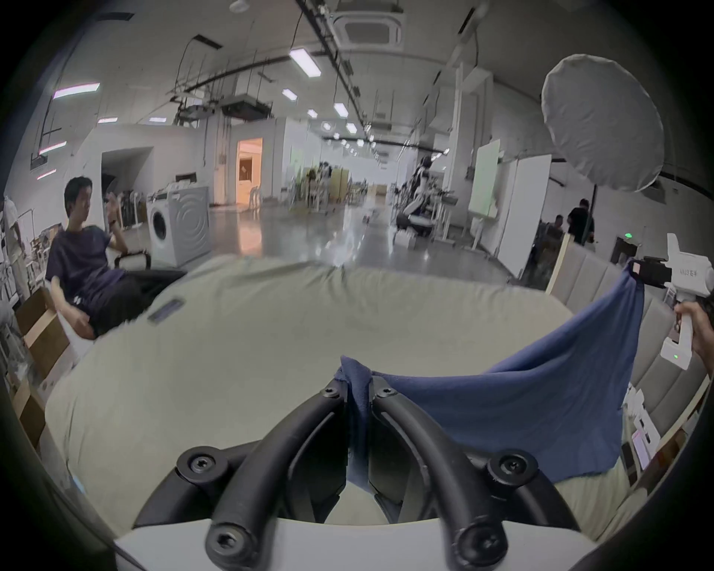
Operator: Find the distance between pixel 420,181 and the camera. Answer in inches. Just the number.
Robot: 139.7
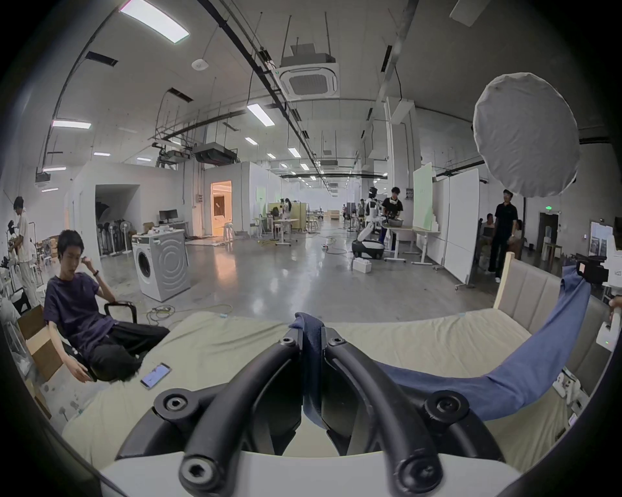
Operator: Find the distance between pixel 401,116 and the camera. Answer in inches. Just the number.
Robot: 131.1
